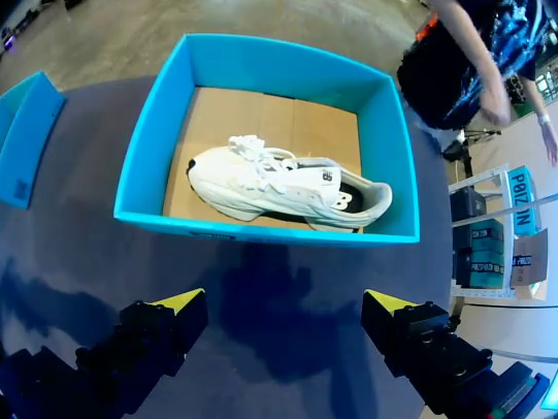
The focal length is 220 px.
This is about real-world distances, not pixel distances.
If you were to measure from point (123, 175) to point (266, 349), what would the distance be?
330mm

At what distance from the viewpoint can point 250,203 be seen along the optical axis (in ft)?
0.935

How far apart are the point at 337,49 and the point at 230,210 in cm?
208.9

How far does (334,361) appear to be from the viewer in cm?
32.5

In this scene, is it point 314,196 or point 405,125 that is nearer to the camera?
point 314,196

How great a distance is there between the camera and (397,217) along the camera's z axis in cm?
29.4

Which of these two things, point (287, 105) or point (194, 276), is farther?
point (287, 105)

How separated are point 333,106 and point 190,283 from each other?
17.32 inches

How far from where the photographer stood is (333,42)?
161.0 centimetres

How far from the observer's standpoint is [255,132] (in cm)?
37.7

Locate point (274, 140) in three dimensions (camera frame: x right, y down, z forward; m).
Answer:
(-0.008, -0.124, 0.381)

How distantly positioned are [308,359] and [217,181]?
0.335m

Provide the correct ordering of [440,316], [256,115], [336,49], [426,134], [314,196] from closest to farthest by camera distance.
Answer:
[440,316]
[314,196]
[256,115]
[426,134]
[336,49]

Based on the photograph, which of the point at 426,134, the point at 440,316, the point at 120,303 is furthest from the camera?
the point at 426,134

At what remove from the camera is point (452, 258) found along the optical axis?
433 millimetres

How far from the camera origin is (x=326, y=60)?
299 mm

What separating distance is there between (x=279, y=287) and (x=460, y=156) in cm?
233.2

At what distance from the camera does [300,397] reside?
0.296 metres

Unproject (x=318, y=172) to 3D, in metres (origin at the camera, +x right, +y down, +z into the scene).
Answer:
(0.048, -0.046, 0.264)

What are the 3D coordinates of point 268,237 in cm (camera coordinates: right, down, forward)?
(-1.1, 3.1, 23.8)

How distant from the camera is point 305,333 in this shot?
328 millimetres

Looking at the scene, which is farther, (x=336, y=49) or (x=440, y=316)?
(x=336, y=49)

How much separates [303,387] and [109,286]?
1.291 feet
